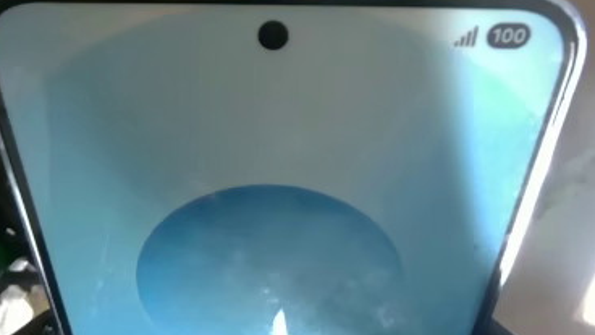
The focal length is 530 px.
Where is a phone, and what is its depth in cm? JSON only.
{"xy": [275, 131], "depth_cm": 6.7}
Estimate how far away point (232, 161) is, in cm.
6.9
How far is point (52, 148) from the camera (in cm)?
7.0
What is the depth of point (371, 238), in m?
0.075
